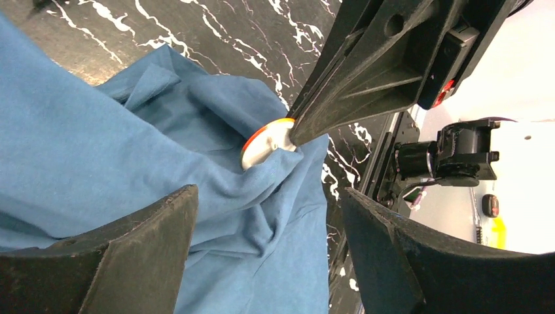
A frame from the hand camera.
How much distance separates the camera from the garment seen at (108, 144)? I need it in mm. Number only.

176

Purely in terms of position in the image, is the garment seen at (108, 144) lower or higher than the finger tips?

higher

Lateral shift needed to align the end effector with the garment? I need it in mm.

100 to the left

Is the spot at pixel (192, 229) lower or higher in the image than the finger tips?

lower

